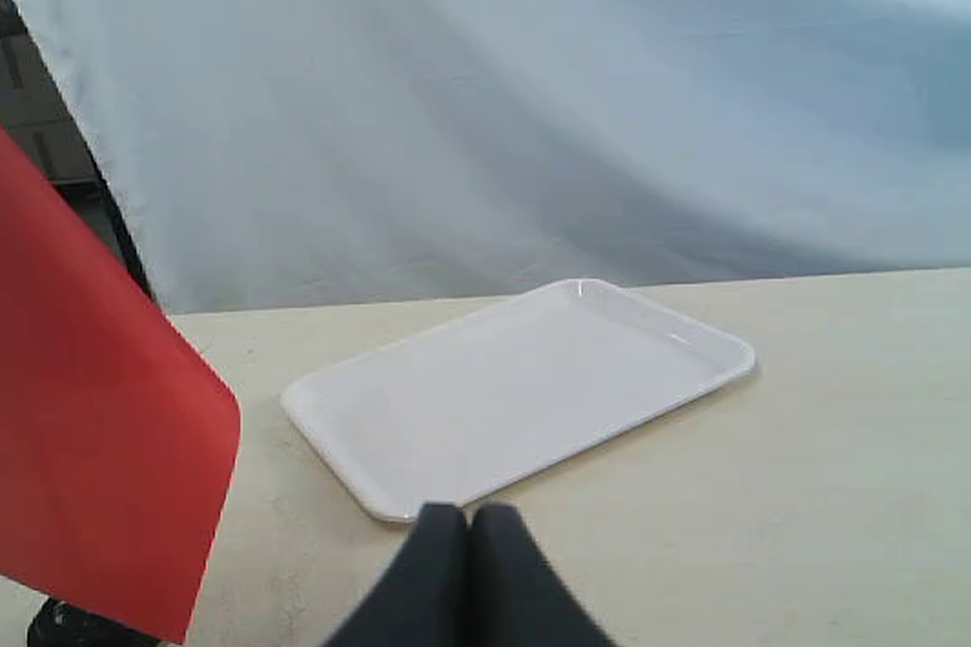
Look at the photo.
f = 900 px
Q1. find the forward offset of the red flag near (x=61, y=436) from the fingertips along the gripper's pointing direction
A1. 0.221 m

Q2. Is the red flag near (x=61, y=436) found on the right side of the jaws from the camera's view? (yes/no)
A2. no

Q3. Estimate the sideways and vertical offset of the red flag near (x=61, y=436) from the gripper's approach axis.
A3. 0.150 m to the left, 0.085 m down

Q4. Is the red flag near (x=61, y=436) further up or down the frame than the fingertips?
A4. up

